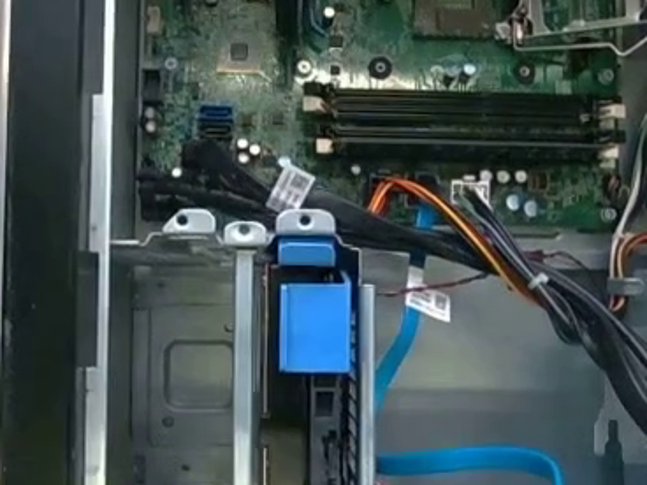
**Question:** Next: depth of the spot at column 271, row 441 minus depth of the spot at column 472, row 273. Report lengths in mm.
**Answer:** -106 mm

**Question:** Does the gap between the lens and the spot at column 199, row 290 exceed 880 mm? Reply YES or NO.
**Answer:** NO

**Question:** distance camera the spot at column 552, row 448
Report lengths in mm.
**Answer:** 367 mm

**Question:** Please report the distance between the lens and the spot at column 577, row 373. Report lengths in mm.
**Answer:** 371 mm

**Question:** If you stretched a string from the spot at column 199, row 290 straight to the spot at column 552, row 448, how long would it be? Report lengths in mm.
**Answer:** 204 mm

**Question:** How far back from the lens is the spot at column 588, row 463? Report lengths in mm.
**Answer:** 366 mm

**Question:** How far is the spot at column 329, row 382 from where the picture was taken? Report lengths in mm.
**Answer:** 210 mm

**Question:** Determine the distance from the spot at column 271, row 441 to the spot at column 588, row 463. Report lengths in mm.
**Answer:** 229 mm

